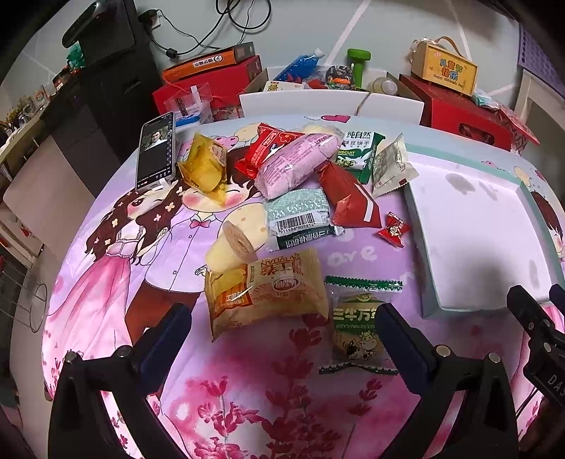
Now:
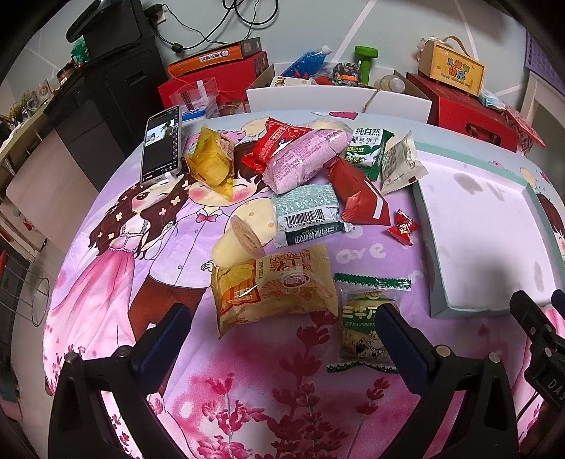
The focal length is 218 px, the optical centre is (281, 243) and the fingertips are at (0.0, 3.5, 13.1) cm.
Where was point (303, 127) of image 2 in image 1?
[294, 132]
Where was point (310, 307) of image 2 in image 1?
[302, 310]
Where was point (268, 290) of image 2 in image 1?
[259, 294]
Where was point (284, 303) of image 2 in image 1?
[275, 306]
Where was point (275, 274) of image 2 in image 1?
[266, 278]
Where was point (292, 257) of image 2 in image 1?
[282, 261]
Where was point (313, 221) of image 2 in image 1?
[304, 226]
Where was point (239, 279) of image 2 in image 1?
[231, 284]
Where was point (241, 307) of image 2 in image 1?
[234, 311]
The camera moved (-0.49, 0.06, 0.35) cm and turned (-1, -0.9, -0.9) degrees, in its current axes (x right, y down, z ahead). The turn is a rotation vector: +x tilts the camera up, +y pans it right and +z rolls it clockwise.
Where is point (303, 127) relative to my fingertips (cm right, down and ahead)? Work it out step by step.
Same point in image 1: (294, 132)
Lens distortion: too large to triangulate
Estimated depth ≈ 24.5 cm
Right of the camera ≈ 2.7 cm
Down from the camera ≈ -14.6 cm
Offset = (right, down, depth) - fingertips = (2.7, -14.6, 24.5) - (0.0, 3.5, 13.1) = (2.7, -18.1, 11.4) cm
Between the fingers? no
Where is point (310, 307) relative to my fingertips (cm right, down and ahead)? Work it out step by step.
Same point in image 1: (302, 310)
Lens distortion: small
With the camera's turn undone = (302, 310) rotated by (1, 0.9, 0.9) degrees = (304, 306)
Shift in x = 304 - 310 = -6 px, too small to triangulate
Estimated depth ≈ 14.7 cm
Right of the camera ≈ 2.1 cm
Down from the camera ≈ 4.5 cm
Offset = (right, down, depth) - fingertips = (2.1, 4.5, 14.7) - (0.0, 3.5, 13.1) = (2.1, 1.0, 1.6) cm
Between the fingers? maybe
